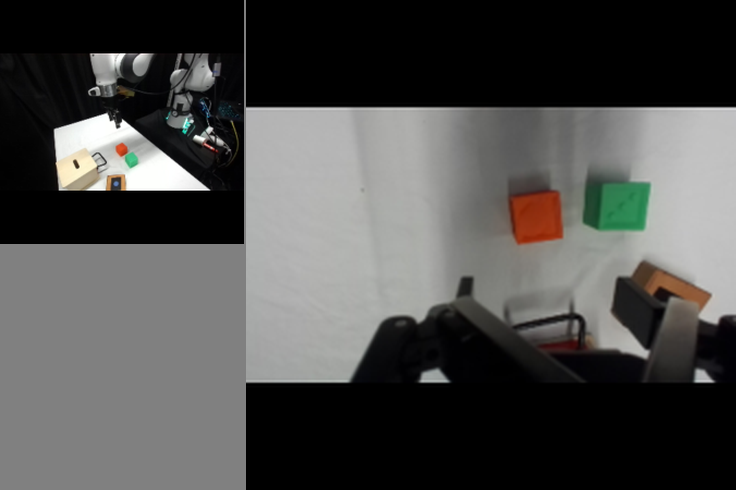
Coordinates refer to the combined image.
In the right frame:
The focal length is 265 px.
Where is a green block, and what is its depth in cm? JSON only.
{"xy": [618, 204], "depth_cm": 30.1}
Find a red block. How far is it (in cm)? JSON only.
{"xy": [535, 215], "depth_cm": 30.5}
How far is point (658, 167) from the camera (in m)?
0.341
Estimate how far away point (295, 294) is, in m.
0.369
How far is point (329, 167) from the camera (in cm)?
33.1
